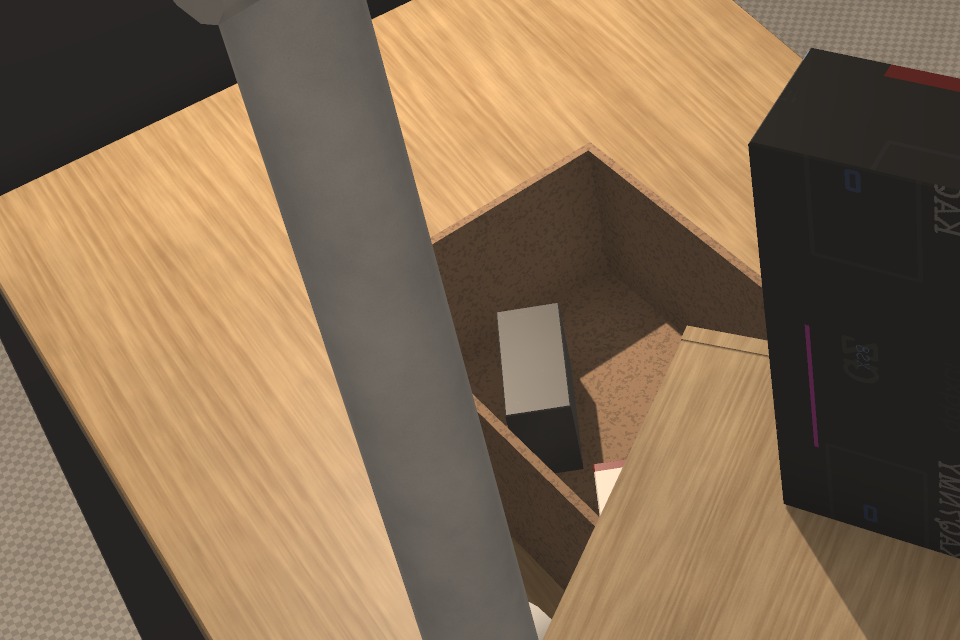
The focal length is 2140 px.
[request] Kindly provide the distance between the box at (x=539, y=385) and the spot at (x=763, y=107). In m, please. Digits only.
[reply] 0.4
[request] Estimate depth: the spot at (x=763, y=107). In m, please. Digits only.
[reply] 1.6
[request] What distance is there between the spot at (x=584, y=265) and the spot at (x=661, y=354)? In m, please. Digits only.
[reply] 0.1
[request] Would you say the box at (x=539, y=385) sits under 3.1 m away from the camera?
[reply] yep
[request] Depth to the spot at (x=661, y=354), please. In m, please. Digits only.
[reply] 1.5
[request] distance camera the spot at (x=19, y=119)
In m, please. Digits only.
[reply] 1.7
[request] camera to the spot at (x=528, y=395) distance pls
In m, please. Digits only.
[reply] 1.4
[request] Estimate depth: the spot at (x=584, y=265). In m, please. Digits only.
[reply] 1.5
